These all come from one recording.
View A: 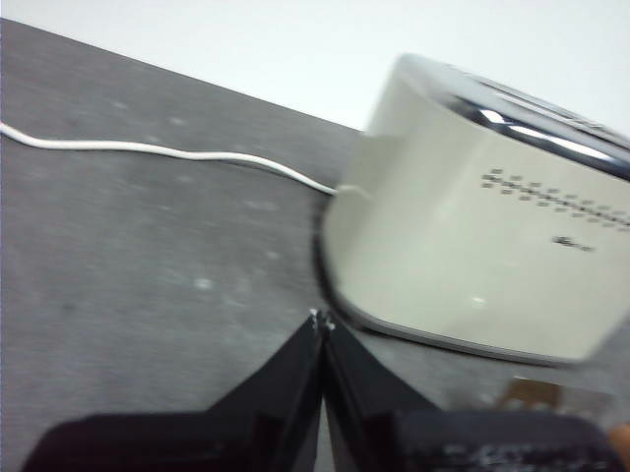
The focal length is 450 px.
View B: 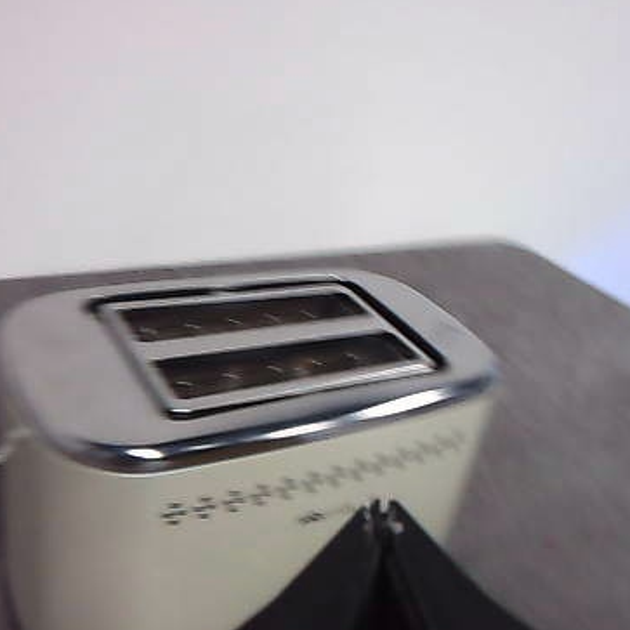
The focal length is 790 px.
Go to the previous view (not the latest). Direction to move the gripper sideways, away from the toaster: left.
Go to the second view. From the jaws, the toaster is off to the left as seen in the photo.
